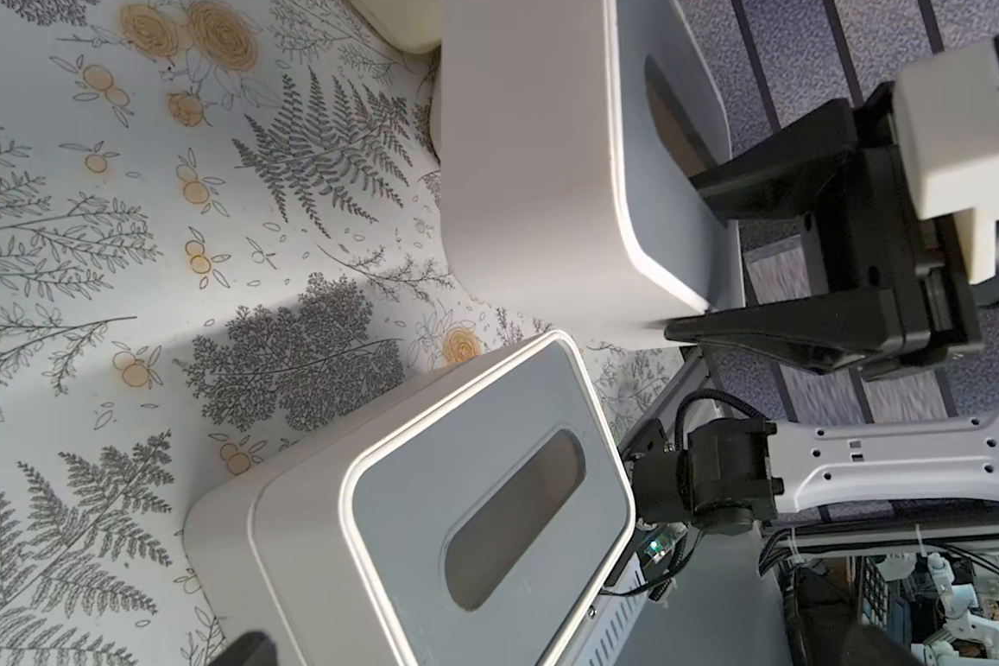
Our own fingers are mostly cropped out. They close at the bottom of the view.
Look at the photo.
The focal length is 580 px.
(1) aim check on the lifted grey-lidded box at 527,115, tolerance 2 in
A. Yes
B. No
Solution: B. No
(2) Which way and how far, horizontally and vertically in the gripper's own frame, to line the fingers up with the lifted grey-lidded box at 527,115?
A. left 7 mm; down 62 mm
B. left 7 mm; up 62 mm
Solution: B. left 7 mm; up 62 mm
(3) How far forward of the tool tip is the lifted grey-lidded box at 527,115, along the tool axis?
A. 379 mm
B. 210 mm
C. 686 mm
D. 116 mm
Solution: D. 116 mm
